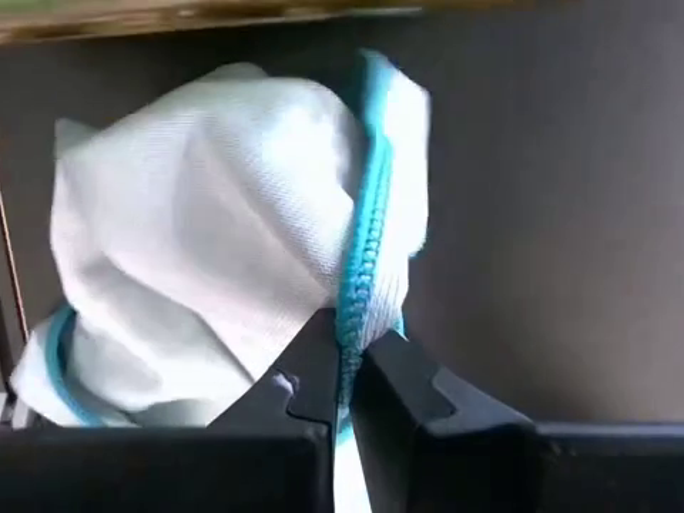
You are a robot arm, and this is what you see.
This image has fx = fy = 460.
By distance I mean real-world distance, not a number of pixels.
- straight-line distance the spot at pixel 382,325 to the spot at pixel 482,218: 0.12 metres
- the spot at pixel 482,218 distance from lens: 0.20 metres
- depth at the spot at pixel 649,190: 0.20 metres
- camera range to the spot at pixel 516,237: 0.20 metres
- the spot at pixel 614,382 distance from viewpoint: 0.23 metres
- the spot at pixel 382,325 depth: 0.09 metres
